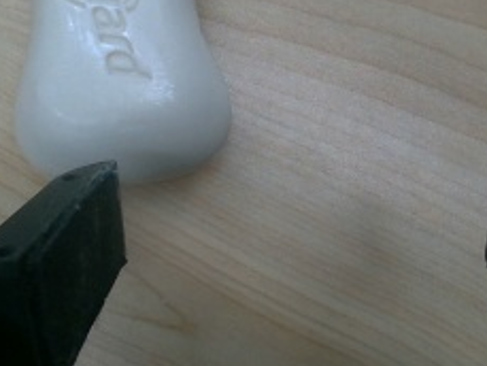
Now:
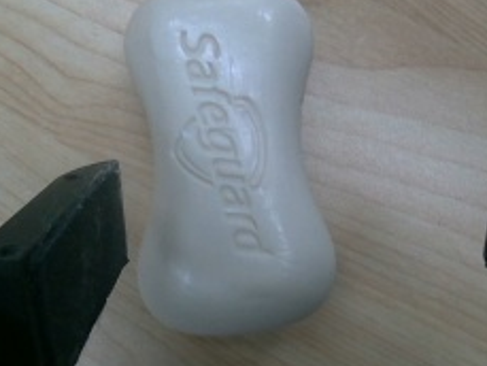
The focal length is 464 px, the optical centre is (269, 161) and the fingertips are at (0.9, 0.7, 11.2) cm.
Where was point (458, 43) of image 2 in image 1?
out of view
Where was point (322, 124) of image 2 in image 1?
out of view
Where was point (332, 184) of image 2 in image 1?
[238, 48]
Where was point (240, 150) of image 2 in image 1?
out of view
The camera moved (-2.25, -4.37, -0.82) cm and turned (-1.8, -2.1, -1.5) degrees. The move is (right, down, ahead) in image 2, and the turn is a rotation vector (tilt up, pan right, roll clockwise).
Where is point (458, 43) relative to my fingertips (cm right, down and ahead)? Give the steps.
Same point in image 1: out of view, so can't triangulate
Depth by eye ≈ 14.7 cm
Right of the camera = (x - centre x) × depth / focal length = (458 - 269) × 14.7 / 464 = 6.0 cm
Down from the camera = (y - centre y) × depth / focal length = (43 - 161) × 14.7 / 464 = -3.7 cm
Offset = (right, down, depth) - fingertips = (6.0, -3.7, 14.7) - (0.9, 0.7, 11.2) = (5.1, -4.4, 3.5) cm
Would closing now pinch that exact spot? no
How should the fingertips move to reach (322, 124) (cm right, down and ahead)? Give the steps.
Same point in image 1: out of view, so can't triangulate
Depth by eye ≈ 14.3 cm
Right of the camera = (x - centre x) × depth / focal length = (322 - 269) × 14.3 / 464 = 1.6 cm
Down from the camera = (y - centre y) × depth / focal length = (124 - 161) × 14.3 / 464 = -1.1 cm
Offset = (right, down, depth) - fingertips = (1.6, -1.1, 14.3) - (0.9, 0.7, 11.2) = (0.7, -1.8, 3.1) cm
Would closing now pinch that exact spot? no
